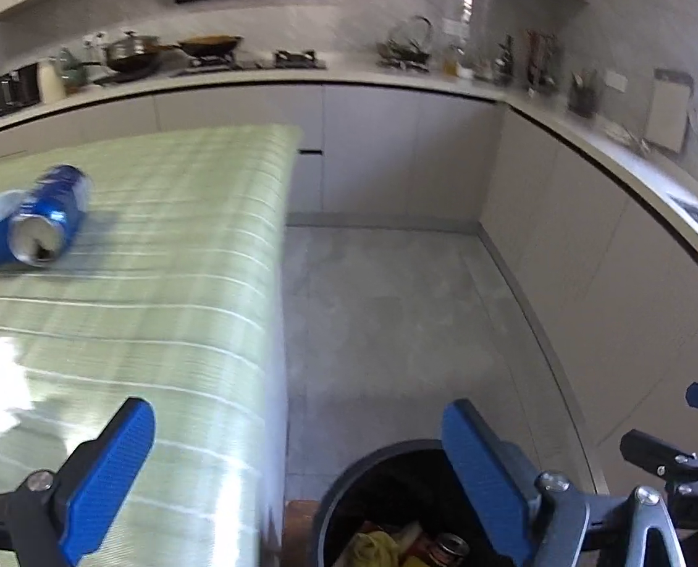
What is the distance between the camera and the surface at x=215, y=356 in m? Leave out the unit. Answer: 0.21
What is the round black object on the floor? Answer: It is a trash bin with some rubbish inside.
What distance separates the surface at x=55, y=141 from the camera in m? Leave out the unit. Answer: 1.39
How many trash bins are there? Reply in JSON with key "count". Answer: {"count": 1}
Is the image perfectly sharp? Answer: No, somewhat blurry
